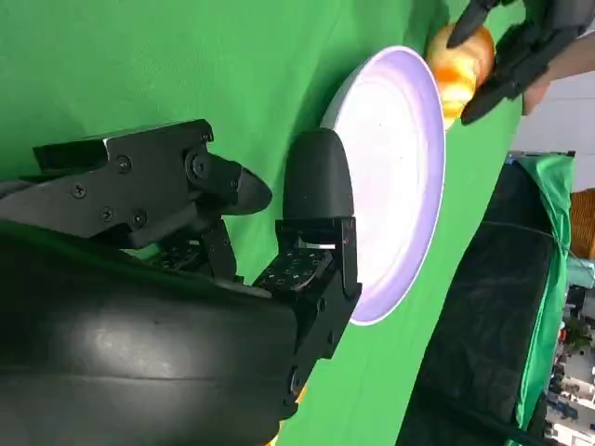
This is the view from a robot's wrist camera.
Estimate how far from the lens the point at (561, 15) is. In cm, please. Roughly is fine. The camera is 28 centimetres from the point at (561, 15).
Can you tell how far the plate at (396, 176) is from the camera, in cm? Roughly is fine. About 32 centimetres.
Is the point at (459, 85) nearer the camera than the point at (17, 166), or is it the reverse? The point at (17, 166) is closer.
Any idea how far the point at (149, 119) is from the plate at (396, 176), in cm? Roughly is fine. I'd say 22 centimetres.
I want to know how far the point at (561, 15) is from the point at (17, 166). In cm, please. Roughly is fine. ~37 centimetres
